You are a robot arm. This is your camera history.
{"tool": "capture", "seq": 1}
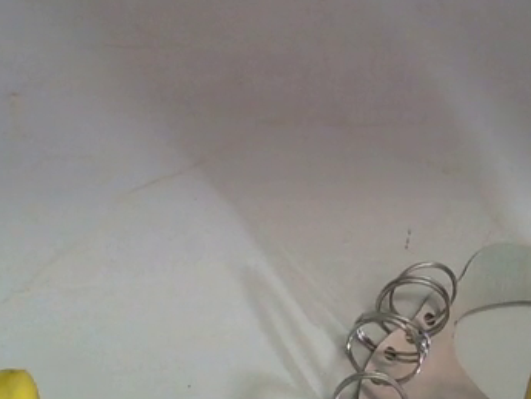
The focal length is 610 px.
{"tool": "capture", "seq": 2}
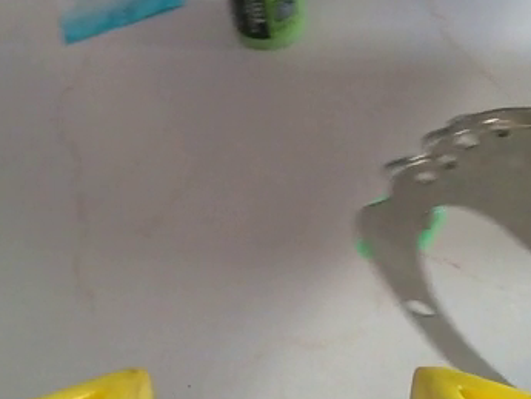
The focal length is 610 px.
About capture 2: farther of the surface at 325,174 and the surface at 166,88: the surface at 166,88
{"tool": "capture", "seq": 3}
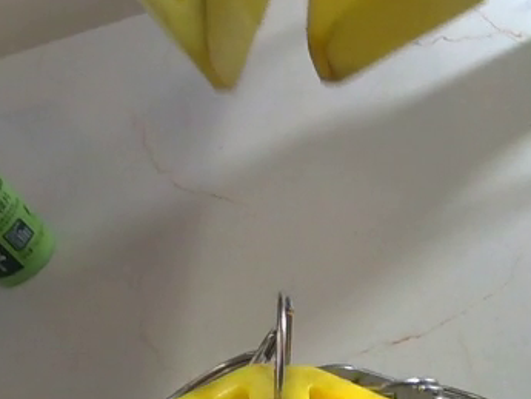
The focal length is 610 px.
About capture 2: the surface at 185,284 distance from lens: 0.317 metres
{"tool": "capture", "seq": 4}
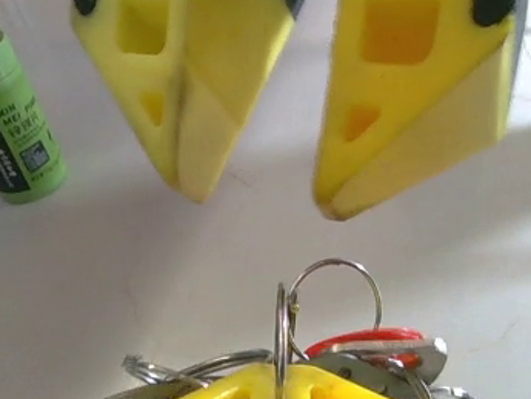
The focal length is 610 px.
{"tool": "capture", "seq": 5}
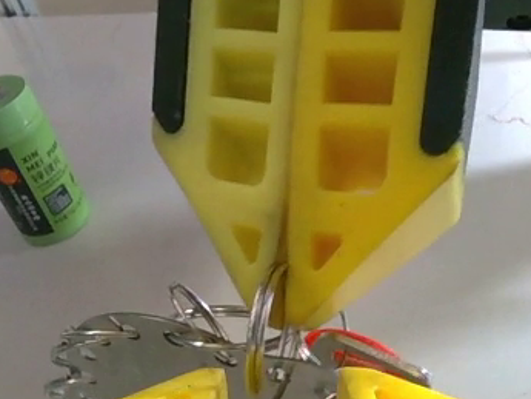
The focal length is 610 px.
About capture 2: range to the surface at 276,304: 0.304 metres
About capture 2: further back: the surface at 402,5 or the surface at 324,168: the surface at 402,5
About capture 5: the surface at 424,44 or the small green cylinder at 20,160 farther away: the small green cylinder at 20,160
